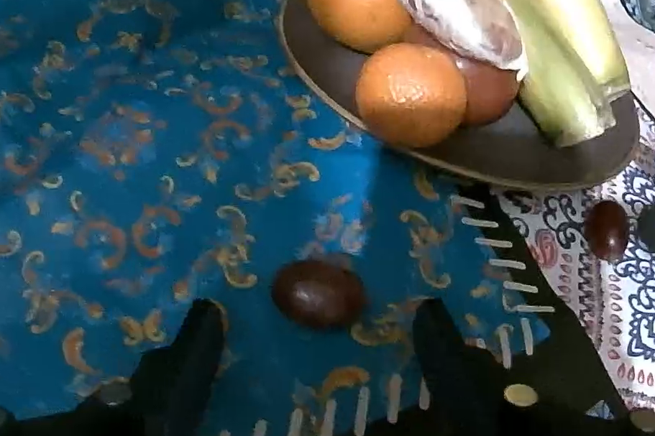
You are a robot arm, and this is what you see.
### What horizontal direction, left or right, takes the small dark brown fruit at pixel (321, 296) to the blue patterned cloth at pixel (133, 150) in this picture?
Left

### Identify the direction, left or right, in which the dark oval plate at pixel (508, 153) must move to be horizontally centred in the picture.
Left

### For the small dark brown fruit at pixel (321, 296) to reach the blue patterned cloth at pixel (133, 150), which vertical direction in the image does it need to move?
Up

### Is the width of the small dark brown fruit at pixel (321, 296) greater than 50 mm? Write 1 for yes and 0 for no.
0

